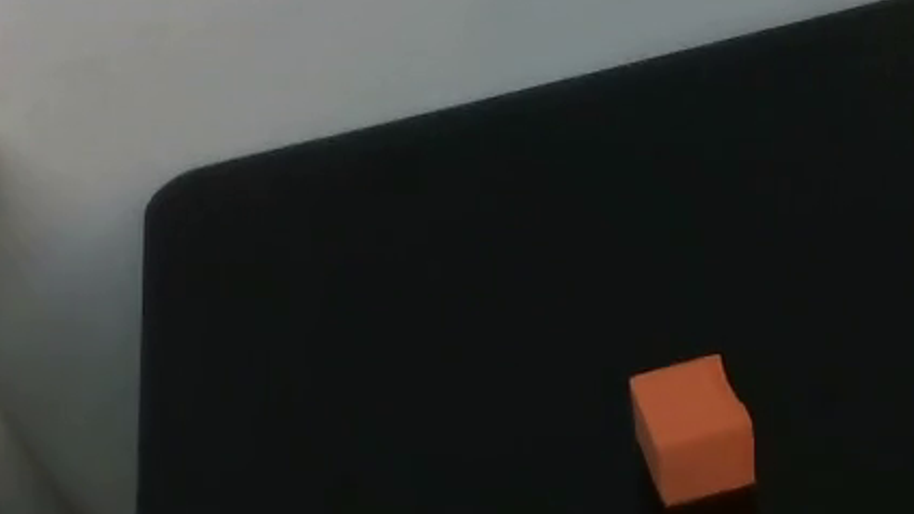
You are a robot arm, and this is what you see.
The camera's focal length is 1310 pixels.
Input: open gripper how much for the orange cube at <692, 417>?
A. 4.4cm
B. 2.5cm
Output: A.
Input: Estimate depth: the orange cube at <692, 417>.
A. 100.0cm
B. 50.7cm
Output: B.
